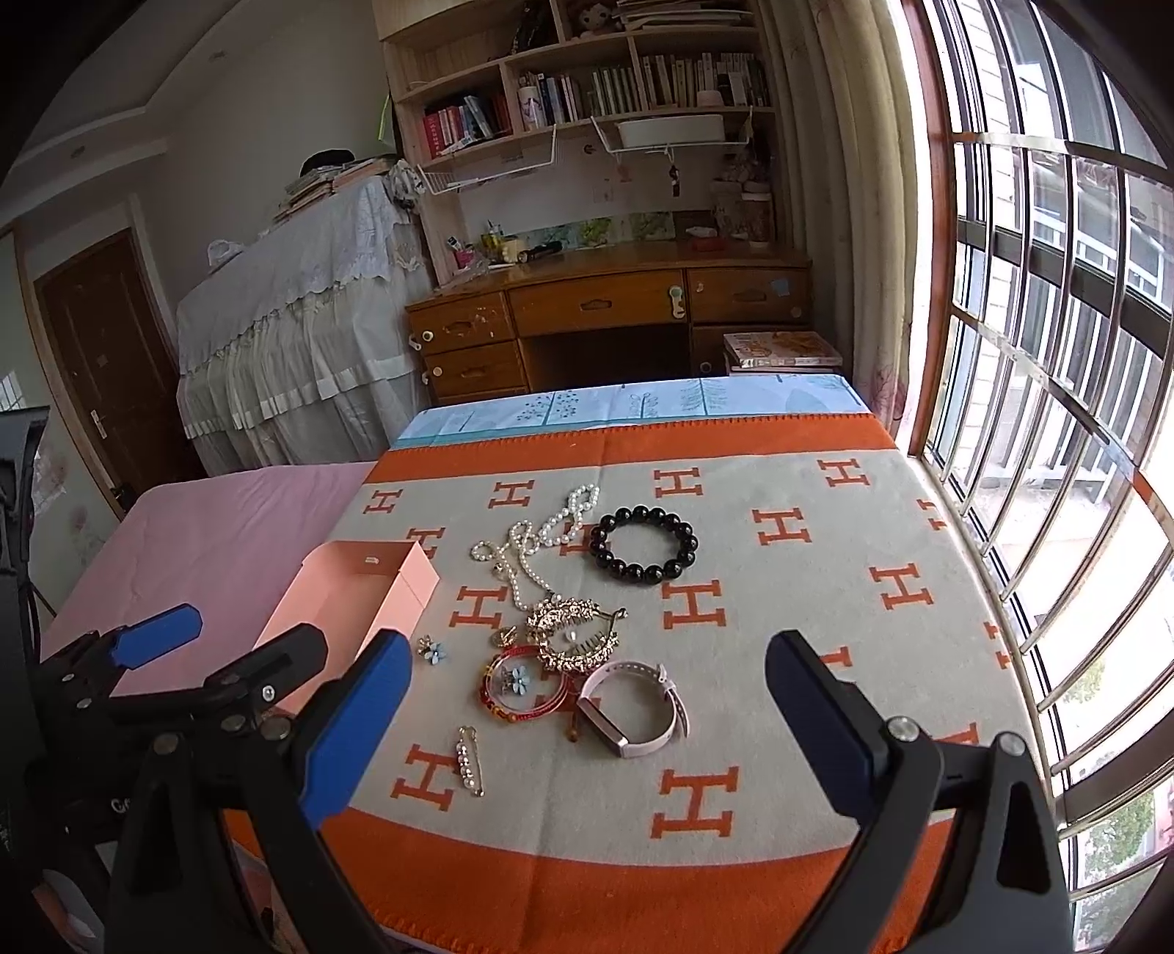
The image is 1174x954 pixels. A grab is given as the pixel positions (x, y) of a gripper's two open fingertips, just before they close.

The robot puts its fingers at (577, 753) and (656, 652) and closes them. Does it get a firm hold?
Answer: Yes

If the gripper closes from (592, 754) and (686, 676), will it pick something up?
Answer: Yes

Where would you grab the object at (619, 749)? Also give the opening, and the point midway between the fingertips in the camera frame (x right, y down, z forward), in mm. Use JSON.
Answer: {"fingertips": [[566, 723], [693, 691]], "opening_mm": 84, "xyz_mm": [26, 128, 265]}

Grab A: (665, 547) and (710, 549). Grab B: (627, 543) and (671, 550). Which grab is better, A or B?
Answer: A

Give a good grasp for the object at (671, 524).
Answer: [[586, 534], [684, 517]]

